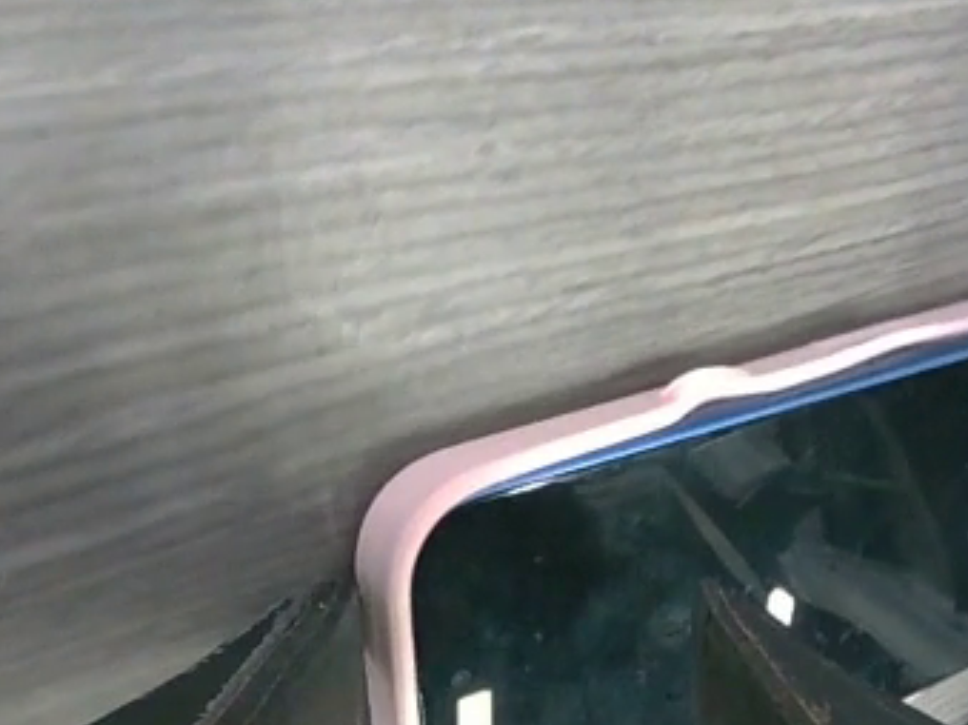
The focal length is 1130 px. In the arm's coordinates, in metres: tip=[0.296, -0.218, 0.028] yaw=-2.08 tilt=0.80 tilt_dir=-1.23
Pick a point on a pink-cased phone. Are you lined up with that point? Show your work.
Pink-cased phone: pixel (449, 475)
Going straight down, the gripper lands at: (501, 591)
Gap right in the image ≈ -0.006 m
Gap up in the image ≈ 0.017 m
Image right, in the arm's axes = (cos(yaw), sin(yaw)) = (cos(-2.08), sin(-2.08)) = (-0.487, -0.873)
Image up, in the arm's axes = (-sin(yaw), cos(yaw)) = (0.873, -0.487)
Move = gap right × image right + gap up × image up = -0.006 × (-0.487, -0.873) + 0.017 × (0.873, -0.487) = (0.018, -0.003) m
Goal = tip + move = (0.296, -0.218) + (0.018, -0.003) = (0.314, -0.221) m
Distance to move = √(0.018² + (-0.003)²) = 0.018 m
Lined up (within 0.02 m)? 0.018 < 0.02, so yes
